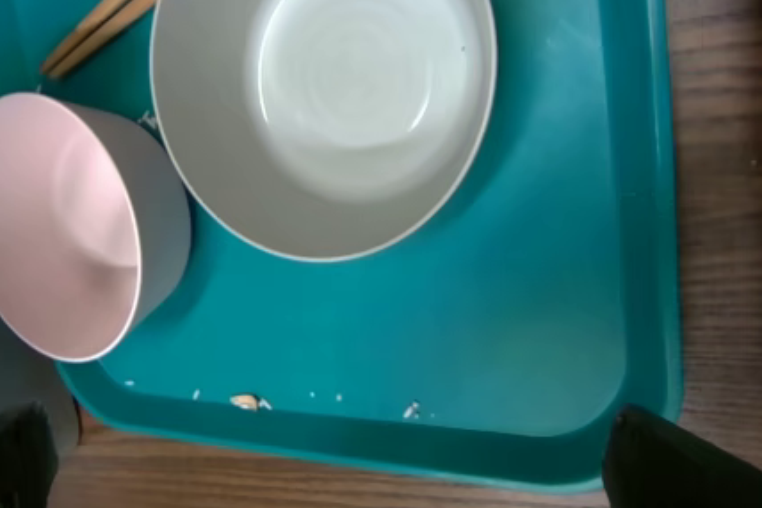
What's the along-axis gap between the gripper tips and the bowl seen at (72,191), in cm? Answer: About 20.4 cm.
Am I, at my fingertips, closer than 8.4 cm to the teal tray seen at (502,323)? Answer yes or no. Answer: No.
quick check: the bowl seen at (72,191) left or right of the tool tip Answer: Left.
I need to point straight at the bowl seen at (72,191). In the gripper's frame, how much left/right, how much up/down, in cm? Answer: 13.2 cm left; 3.8 cm down.
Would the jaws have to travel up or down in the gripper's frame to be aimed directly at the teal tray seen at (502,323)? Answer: Down.
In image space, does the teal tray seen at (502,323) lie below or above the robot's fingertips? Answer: Above.
